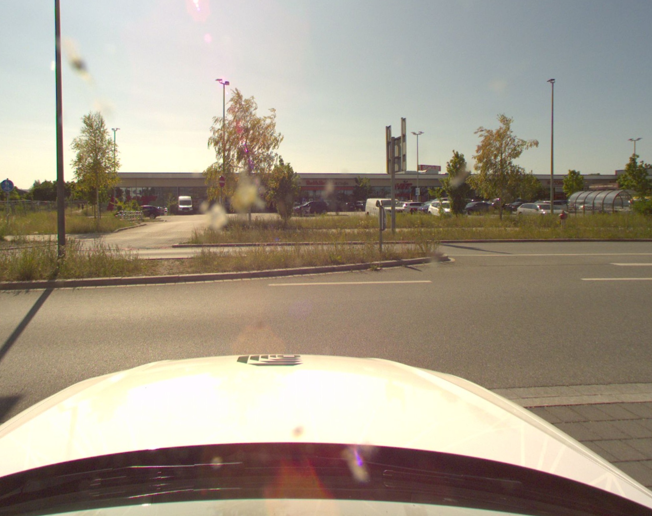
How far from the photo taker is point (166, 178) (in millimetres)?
57234

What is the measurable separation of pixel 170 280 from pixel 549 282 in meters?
6.97

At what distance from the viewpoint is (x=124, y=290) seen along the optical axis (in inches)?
248

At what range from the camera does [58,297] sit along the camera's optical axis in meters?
5.72

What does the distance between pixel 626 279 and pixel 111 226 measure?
22442 mm

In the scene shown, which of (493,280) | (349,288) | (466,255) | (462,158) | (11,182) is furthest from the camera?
(462,158)

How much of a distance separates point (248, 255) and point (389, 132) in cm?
1107

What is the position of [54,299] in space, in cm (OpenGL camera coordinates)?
(-429, -68, -562)

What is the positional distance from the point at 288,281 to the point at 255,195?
14211mm

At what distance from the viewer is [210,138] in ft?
69.8

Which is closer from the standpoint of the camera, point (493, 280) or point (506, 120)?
point (493, 280)

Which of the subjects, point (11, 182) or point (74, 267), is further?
point (11, 182)

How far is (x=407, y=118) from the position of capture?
15.2 metres

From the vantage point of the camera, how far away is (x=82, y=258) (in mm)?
7043

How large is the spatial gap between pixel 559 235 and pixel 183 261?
48.5 ft

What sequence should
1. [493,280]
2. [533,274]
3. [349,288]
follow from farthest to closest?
[533,274], [493,280], [349,288]

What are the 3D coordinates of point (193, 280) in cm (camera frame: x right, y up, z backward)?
(-254, -43, -712)

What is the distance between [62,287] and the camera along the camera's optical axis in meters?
6.33

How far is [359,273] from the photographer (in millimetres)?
8194

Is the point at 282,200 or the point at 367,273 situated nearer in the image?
the point at 367,273

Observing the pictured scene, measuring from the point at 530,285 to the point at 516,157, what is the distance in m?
19.5

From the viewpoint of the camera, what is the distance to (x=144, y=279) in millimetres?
6835

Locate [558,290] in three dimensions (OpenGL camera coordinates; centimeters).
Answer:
(376, -48, -729)
